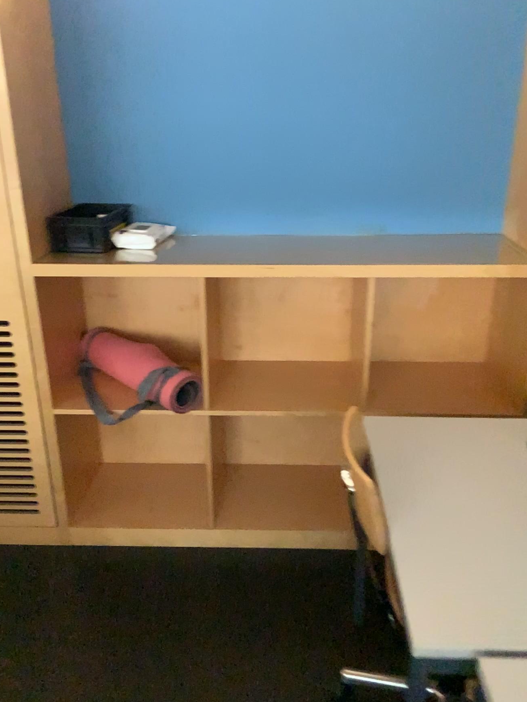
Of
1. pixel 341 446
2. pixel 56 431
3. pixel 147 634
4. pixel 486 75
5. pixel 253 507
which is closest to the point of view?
pixel 147 634

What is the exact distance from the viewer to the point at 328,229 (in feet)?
7.81

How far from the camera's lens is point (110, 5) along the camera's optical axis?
6.95 feet

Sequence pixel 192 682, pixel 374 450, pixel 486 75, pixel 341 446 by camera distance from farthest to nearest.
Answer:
pixel 341 446 > pixel 486 75 > pixel 192 682 > pixel 374 450

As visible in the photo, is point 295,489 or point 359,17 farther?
point 295,489

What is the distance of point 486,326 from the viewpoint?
2.51m

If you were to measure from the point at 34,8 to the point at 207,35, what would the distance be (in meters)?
0.55

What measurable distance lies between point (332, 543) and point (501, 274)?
3.66 feet

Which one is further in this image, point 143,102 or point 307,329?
point 307,329

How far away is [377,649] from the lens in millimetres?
1943

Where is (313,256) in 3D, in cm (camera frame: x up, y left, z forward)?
(32, -17, 216)

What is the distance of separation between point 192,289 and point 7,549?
117cm

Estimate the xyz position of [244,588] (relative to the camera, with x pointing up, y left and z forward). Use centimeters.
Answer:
(-81, 7, 219)

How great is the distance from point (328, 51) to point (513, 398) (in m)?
1.34

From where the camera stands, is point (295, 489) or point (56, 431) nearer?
point (56, 431)

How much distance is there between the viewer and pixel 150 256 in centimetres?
212

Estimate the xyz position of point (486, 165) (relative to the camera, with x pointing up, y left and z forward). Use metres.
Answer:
(0.66, -0.79, 2.27)

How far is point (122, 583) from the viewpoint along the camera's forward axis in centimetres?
222

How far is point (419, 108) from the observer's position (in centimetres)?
221

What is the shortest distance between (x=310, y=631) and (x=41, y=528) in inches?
41.8

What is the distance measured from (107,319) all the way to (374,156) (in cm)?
119

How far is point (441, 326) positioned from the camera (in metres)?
2.52

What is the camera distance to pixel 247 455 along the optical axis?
274cm
